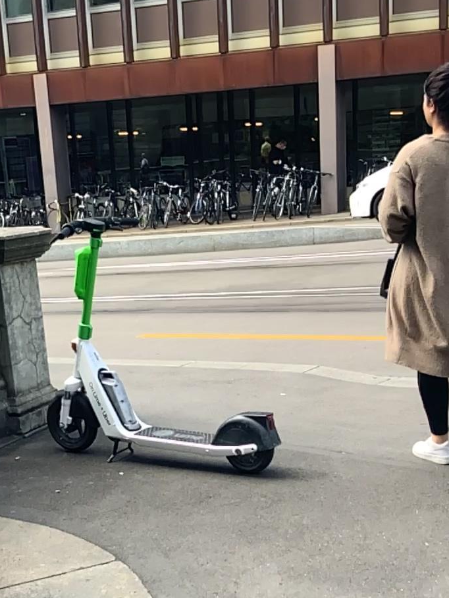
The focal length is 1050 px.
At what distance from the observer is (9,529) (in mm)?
3982

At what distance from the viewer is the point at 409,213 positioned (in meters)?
4.39

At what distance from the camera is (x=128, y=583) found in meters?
3.43

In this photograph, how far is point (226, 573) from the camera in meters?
3.49

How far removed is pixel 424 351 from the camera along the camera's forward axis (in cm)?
449

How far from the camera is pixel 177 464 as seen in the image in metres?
4.67

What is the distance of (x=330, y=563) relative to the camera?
11.5 ft
